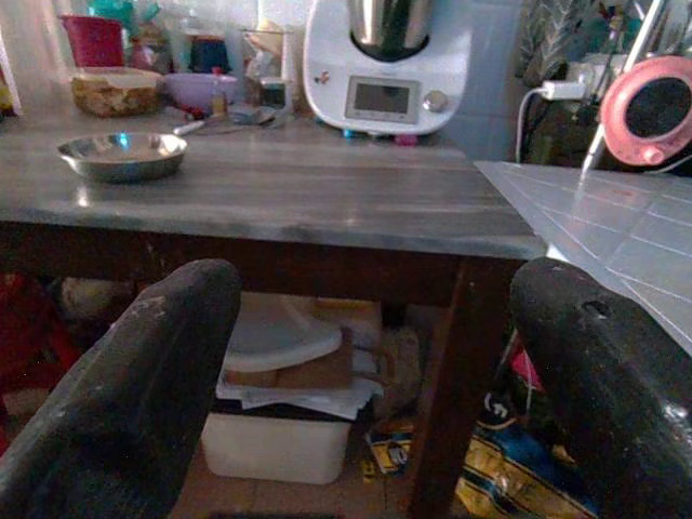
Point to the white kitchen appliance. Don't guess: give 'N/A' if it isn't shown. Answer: [388, 66]
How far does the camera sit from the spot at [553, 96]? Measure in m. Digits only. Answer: 0.758
